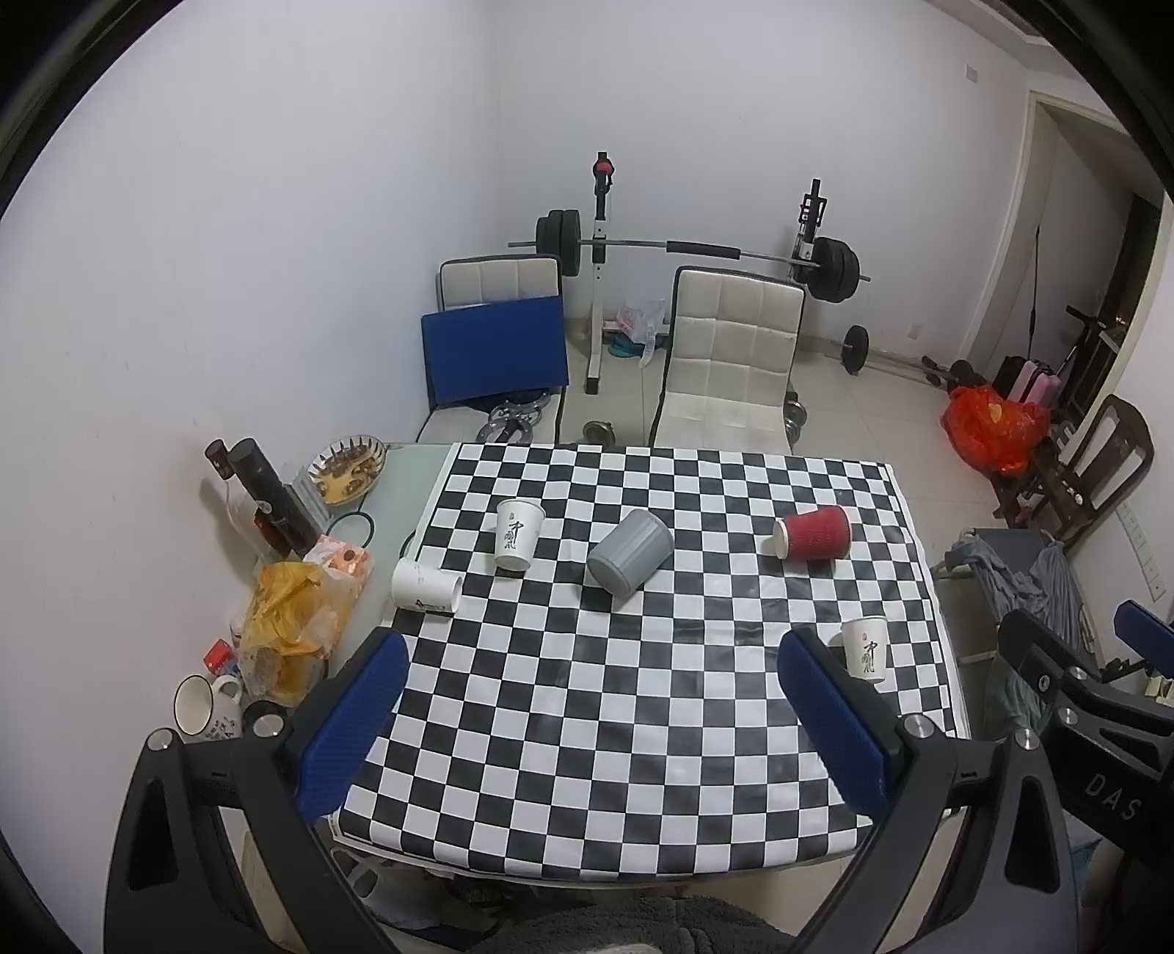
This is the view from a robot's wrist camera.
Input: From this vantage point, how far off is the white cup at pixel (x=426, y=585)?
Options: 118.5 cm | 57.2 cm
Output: 57.2 cm
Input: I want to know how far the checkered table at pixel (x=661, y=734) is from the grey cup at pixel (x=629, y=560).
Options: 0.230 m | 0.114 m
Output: 0.230 m
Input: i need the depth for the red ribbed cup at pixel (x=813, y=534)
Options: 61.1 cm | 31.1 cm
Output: 61.1 cm
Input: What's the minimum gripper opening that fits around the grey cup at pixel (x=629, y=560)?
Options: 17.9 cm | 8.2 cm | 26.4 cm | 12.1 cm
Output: 8.2 cm
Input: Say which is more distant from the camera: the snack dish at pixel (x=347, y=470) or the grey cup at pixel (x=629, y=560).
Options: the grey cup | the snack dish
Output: the snack dish
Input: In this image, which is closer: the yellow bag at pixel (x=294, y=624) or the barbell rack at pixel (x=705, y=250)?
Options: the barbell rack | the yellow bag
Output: the yellow bag
